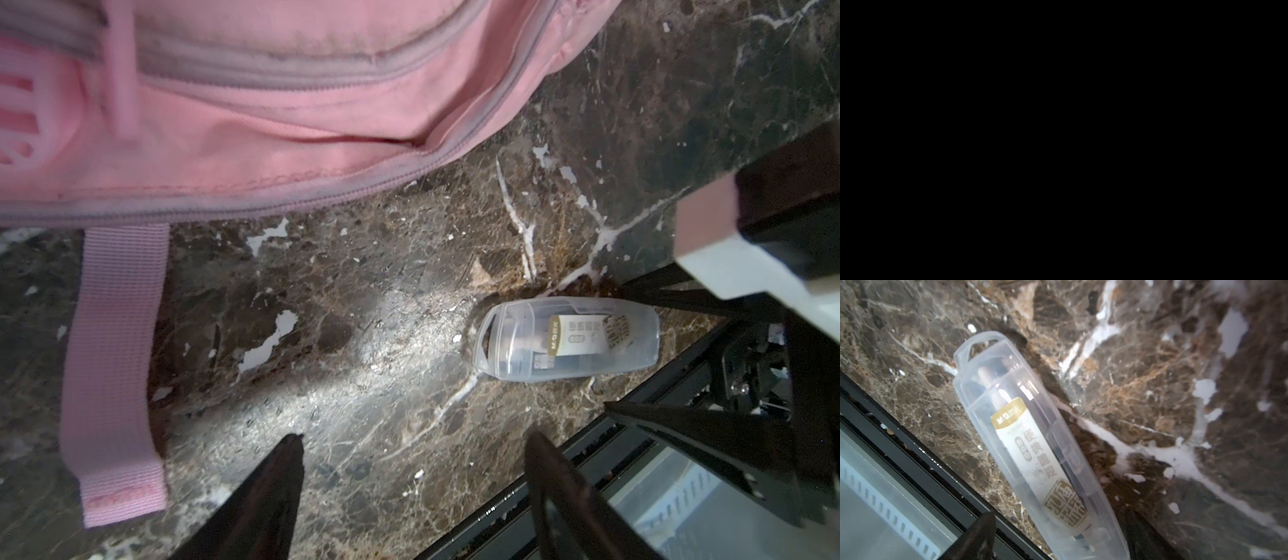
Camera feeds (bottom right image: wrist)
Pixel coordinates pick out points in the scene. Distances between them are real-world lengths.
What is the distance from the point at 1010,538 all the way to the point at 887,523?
167 millimetres

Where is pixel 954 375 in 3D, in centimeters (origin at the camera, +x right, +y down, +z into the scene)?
(-7.2, -2.7, 10.5)

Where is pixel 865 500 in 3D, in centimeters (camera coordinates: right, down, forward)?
(-22.8, 8.6, 17.6)

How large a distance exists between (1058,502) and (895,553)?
0.25 m

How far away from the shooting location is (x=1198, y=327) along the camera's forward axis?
67mm

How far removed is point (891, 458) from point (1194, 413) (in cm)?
23.2

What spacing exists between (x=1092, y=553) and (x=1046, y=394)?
0.08 meters

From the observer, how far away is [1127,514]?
8.7cm

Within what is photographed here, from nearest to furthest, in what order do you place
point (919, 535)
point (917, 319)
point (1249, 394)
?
point (1249, 394)
point (917, 319)
point (919, 535)

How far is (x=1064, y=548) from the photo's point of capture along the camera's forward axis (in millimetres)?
89

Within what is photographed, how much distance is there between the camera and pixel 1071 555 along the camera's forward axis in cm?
8.9

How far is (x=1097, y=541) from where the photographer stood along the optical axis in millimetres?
84

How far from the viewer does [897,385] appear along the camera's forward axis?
12.2 cm

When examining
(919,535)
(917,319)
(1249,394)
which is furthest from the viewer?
(919,535)

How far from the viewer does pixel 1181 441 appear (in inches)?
3.07

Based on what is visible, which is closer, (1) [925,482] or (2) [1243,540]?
(2) [1243,540]

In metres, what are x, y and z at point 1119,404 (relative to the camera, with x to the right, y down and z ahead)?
(0.027, -0.007, 0.082)

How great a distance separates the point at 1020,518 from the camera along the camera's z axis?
0.12 meters

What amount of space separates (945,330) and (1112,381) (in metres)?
0.10

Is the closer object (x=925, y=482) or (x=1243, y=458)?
(x=1243, y=458)

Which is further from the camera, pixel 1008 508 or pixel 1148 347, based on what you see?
pixel 1008 508

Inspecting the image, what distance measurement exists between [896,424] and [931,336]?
84mm

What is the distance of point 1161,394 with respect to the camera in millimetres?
76
